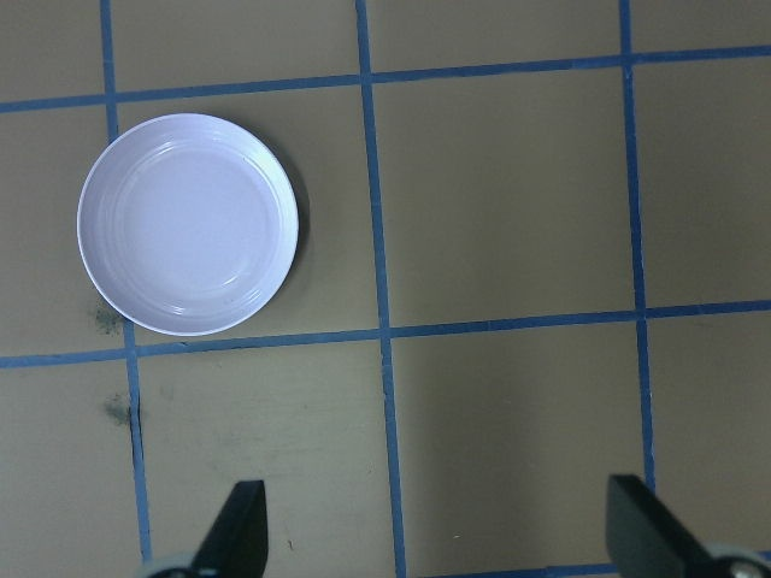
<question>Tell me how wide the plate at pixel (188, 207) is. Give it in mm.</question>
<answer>197 mm.</answer>
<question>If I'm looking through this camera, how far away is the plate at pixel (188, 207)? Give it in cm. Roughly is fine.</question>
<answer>52 cm.</answer>
